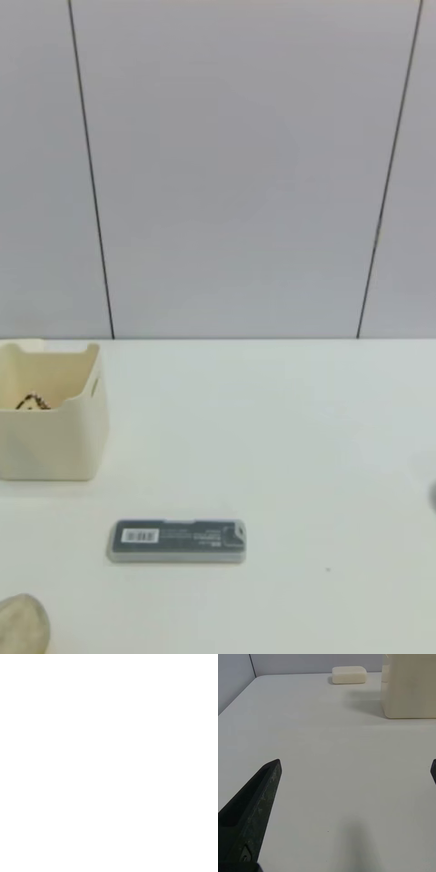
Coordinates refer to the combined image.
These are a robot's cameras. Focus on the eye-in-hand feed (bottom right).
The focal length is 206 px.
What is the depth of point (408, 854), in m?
0.192
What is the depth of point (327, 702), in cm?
44.0
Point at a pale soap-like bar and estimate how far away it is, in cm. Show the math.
Location: (349, 675)
Edges: (331, 675), (366, 674)
Apparent size = √((366 - 331)² + (675 - 674)²) = 35 px
Real size ≈ 8.5 cm
Distance = focal length · real size / apparent size = 206 · 8.5 / 35 = 50.0 cm
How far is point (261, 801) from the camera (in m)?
0.088
